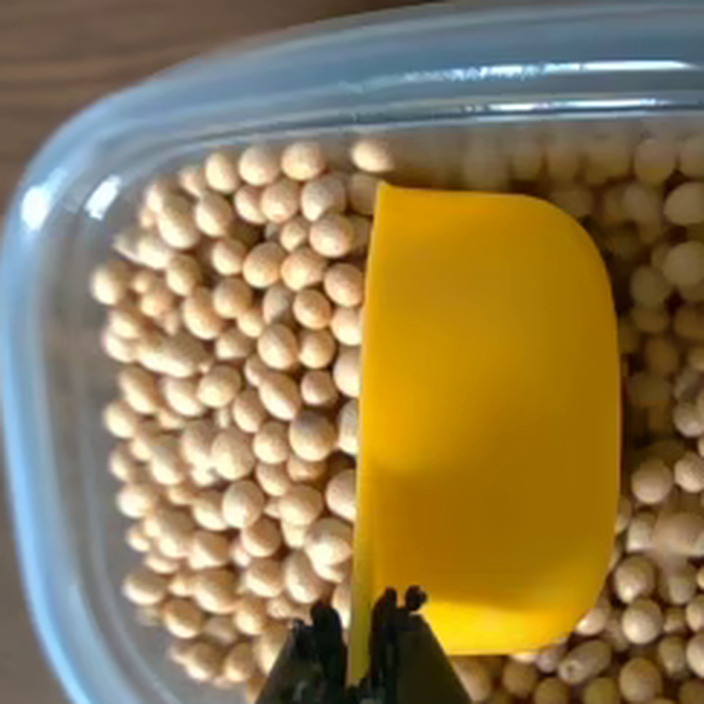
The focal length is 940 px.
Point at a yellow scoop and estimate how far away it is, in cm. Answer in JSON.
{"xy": [491, 424], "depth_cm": 11.1}
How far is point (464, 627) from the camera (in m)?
0.113
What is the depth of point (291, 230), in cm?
13.9
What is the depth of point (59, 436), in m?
0.156
